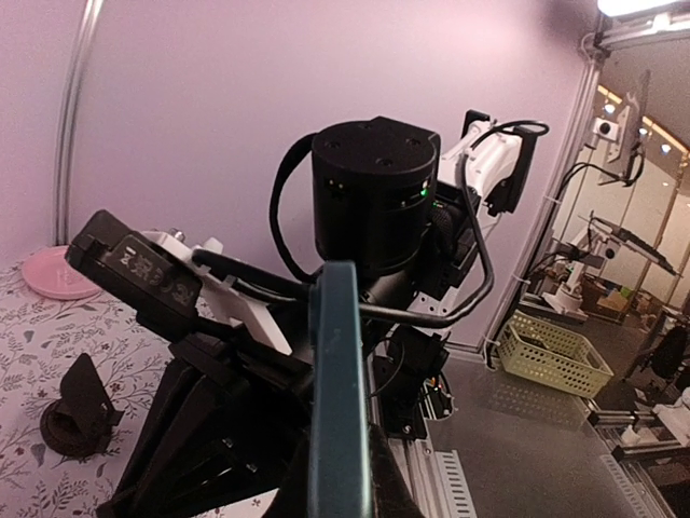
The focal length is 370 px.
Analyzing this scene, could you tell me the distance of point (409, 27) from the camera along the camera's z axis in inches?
22.51

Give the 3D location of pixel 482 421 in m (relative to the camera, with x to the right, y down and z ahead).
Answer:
(0.244, 0.290, 0.561)

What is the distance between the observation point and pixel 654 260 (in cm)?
51.5

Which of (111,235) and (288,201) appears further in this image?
(288,201)

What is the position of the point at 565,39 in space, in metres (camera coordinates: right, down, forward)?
(0.455, -0.436, 0.564)

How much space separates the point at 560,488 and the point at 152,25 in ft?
3.580

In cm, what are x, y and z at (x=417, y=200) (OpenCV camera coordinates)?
(3.3, -2.3, 15.4)

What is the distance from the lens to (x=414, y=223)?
0.162 metres

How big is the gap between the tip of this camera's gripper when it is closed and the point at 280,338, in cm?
6.2

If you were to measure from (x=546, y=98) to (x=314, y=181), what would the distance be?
670 mm

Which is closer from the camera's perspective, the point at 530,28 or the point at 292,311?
the point at 292,311

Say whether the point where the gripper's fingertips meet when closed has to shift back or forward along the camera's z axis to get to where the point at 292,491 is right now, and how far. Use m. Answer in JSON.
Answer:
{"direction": "back", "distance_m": 0.032}

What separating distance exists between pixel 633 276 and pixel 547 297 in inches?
141.18

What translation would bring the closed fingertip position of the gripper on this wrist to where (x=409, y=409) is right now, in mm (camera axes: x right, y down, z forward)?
(105, 190, 439)

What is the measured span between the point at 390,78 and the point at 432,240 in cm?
49.6

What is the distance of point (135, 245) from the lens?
0.367ft

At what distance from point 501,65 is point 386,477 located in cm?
72.6

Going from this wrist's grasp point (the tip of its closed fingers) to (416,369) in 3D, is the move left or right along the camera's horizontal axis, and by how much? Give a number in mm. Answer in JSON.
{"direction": "right", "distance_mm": 109}

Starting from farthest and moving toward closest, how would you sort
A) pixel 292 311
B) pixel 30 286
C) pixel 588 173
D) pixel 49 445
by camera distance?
1. pixel 588 173
2. pixel 30 286
3. pixel 49 445
4. pixel 292 311

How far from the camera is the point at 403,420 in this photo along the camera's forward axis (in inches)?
20.04

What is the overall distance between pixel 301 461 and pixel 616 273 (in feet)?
15.563

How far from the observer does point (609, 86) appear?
55.5 centimetres

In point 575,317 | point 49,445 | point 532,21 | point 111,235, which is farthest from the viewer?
point 575,317

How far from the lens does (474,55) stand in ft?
1.927

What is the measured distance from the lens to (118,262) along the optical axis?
106 millimetres

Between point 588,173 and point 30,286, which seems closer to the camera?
point 30,286

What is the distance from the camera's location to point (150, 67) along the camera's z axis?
58.5cm
